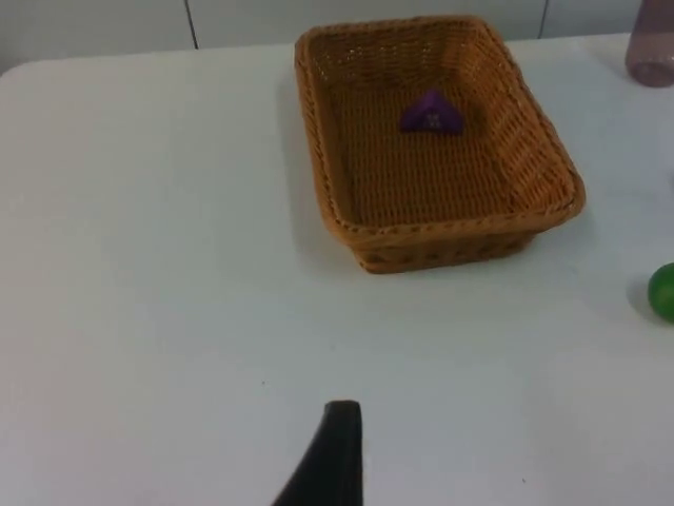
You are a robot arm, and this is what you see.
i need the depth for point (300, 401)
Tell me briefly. 0.455 m.
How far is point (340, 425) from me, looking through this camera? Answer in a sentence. That's 0.134 m.
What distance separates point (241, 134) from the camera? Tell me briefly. About 0.664 m from the camera.
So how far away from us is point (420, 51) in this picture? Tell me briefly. 0.681 m, roughly.
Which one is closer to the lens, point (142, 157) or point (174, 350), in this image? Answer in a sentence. Pretty sure it's point (174, 350).
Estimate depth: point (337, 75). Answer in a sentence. It's roughly 0.690 m from the lens.
